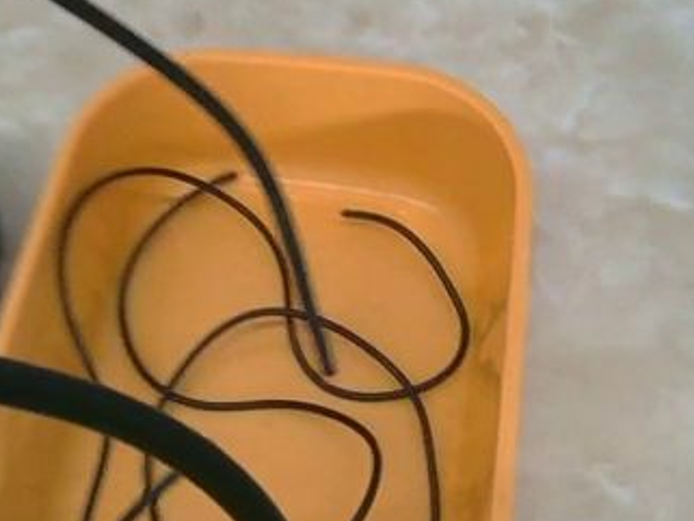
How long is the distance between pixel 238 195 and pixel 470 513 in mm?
157

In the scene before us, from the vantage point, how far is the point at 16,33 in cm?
40.4

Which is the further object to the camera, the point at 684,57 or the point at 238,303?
the point at 684,57

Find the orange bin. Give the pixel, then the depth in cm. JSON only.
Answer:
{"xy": [511, 286], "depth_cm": 26.5}

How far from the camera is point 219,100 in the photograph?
318 mm

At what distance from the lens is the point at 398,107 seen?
1.032 feet

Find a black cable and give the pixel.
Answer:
(31, 372)

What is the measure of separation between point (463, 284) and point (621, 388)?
6.9 cm

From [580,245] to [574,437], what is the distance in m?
0.078

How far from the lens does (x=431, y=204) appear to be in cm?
34.2

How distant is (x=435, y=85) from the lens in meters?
0.300

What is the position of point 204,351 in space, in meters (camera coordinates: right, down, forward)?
(-0.055, 0.035, 0.326)

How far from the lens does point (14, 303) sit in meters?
0.268

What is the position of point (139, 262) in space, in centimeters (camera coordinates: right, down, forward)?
(-8.5, 0.1, 34.2)

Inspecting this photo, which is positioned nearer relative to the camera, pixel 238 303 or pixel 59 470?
pixel 59 470

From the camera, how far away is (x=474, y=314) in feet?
1.062

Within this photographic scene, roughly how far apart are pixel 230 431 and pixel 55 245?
93 mm

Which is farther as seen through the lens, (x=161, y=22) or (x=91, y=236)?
(x=161, y=22)

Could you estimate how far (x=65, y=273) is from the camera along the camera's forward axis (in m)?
0.292
